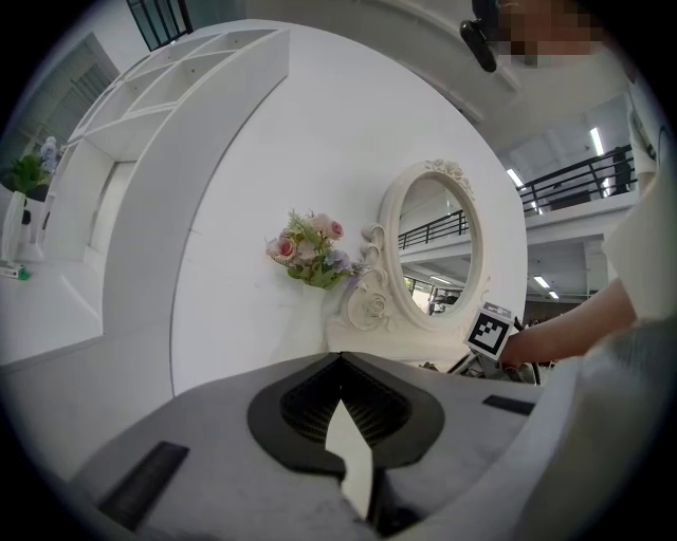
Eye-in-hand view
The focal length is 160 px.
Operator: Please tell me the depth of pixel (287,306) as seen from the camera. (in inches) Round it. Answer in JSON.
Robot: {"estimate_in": 17}
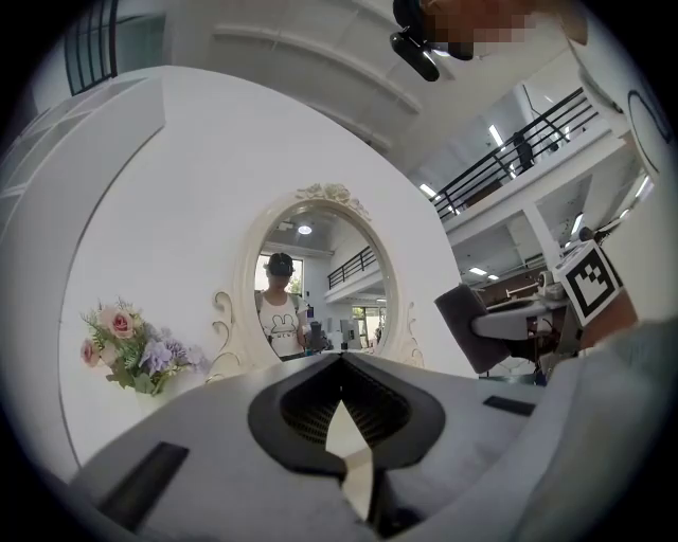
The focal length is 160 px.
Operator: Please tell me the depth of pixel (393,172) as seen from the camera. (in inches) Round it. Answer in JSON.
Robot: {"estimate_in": 43}
